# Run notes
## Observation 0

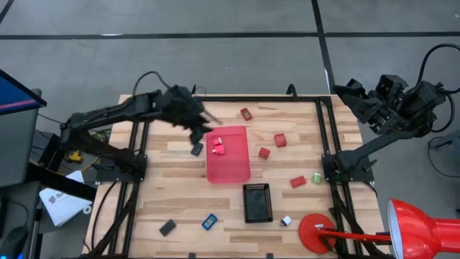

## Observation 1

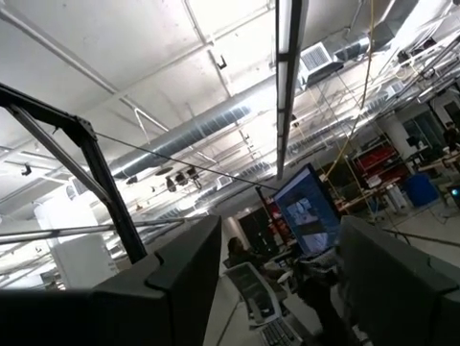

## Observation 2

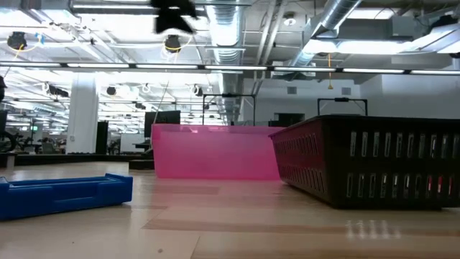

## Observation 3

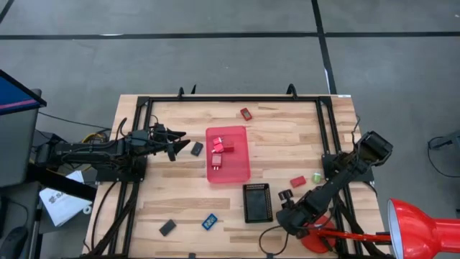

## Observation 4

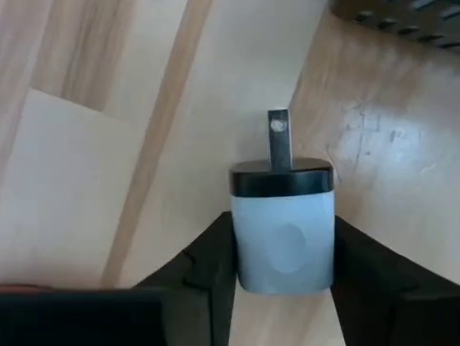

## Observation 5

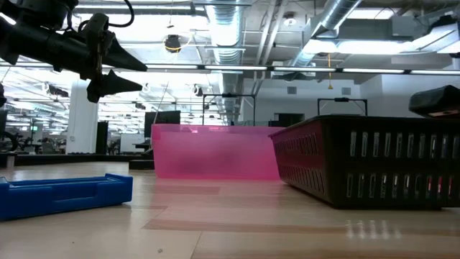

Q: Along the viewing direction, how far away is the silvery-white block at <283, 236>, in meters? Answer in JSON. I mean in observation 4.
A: {"estimate_m": 0.08}
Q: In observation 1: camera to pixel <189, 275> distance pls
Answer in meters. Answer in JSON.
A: {"estimate_m": 0.07}
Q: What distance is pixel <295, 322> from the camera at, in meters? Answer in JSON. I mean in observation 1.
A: {"estimate_m": 1.42}
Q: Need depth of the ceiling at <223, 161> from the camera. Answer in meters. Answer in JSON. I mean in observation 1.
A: {"estimate_m": 5.56}
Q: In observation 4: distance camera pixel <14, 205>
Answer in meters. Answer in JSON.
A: {"estimate_m": 0.12}
